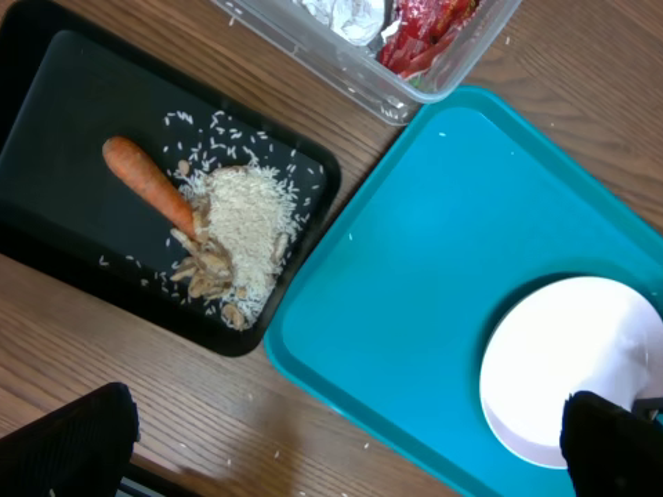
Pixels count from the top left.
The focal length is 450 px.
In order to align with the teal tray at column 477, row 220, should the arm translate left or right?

right

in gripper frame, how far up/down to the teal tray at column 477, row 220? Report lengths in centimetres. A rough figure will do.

down: 8

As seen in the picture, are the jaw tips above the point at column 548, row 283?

no

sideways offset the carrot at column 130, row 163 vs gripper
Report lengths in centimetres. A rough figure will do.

left: 17

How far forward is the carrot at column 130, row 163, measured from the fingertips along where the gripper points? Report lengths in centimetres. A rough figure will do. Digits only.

27

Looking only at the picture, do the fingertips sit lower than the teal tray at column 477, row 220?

yes

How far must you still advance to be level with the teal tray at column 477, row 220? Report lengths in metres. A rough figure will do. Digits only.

0.30

